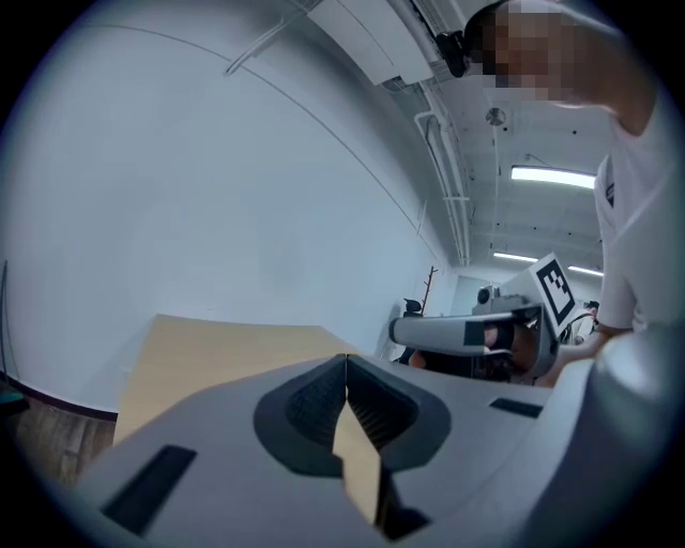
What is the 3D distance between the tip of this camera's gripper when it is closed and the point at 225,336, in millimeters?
719

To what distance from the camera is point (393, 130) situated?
1.427 meters

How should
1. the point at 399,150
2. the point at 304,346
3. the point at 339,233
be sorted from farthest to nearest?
the point at 399,150, the point at 339,233, the point at 304,346

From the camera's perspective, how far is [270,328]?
83.1 cm

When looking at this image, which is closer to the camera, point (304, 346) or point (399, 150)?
point (304, 346)

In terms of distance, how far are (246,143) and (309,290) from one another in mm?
915

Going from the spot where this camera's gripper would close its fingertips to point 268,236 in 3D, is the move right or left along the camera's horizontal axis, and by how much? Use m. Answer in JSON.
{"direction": "left", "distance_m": 0.406}

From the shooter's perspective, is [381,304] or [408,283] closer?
[381,304]

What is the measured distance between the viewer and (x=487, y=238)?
141.64 inches

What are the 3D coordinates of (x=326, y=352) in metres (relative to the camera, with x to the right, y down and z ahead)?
(-0.082, 0.389, 0.754)

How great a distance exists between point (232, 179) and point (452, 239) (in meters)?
4.695

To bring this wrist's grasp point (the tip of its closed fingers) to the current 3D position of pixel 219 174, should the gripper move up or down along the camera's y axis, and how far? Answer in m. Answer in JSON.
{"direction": "up", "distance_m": 0.510}

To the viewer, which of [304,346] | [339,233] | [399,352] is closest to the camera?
[304,346]

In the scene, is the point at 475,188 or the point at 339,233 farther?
the point at 475,188

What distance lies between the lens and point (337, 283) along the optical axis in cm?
121.4

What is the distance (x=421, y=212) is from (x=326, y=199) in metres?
1.724

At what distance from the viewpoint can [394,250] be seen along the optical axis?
174.9 centimetres

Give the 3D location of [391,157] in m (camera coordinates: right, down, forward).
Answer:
(0.505, -1.239, 1.459)

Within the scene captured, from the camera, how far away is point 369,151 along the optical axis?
1222mm

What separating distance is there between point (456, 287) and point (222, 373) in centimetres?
556.0

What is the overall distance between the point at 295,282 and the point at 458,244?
3624mm

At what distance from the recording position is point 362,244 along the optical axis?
1.340 metres

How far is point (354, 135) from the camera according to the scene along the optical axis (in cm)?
107.7

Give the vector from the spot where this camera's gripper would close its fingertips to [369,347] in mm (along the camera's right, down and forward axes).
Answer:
(290, 775, 1620)

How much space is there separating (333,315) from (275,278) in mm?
565

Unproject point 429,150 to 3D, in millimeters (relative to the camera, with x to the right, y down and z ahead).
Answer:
(904, -1306, 1331)

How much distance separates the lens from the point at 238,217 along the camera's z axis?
0.671 m
